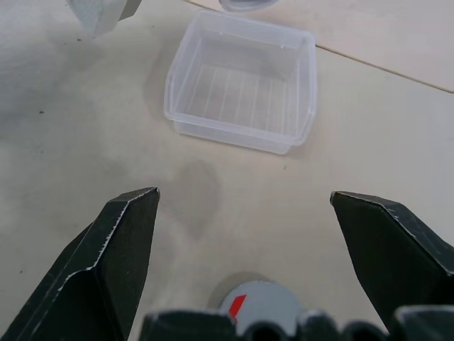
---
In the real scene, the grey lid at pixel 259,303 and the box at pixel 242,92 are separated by 18 cm, point to point.
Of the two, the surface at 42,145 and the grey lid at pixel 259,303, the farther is the surface at 42,145.
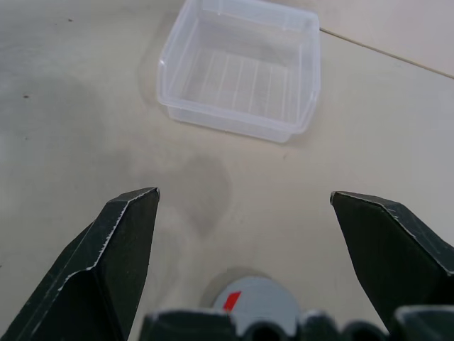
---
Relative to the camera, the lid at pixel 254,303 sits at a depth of 15 cm.
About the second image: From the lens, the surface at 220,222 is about 18 cm away.
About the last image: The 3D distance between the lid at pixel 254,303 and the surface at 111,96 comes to 18 cm.
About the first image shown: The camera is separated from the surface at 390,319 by 7 cm.
